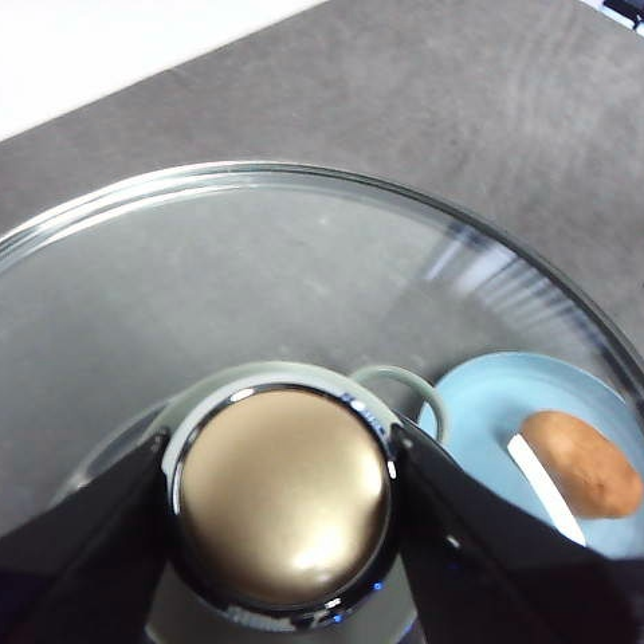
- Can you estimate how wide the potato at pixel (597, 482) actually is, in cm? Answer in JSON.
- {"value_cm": 5.0}
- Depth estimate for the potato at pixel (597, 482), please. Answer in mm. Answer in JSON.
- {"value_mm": 422}
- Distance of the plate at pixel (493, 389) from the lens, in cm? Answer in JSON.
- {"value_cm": 51.0}
